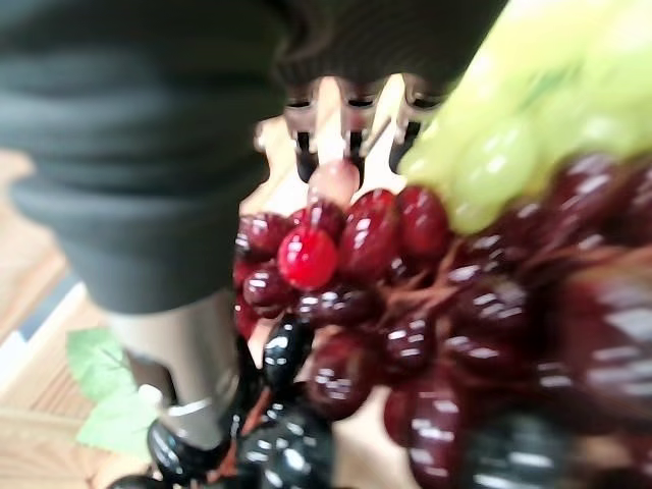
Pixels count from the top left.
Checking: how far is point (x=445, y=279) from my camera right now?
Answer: That's 112 millimeters.
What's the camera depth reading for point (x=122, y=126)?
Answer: The camera is 46 millimeters from point (x=122, y=126).
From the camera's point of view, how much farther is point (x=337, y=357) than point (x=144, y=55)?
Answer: Approximately 66 millimeters.
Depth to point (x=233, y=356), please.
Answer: 91 millimeters or so.
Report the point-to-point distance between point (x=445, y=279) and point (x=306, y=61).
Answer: It's about 81 millimeters.
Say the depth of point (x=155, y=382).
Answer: About 83 millimeters.
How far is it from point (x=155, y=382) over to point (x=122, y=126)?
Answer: I'd say 64 millimeters.
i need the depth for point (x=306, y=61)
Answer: Estimated at 72 millimeters.
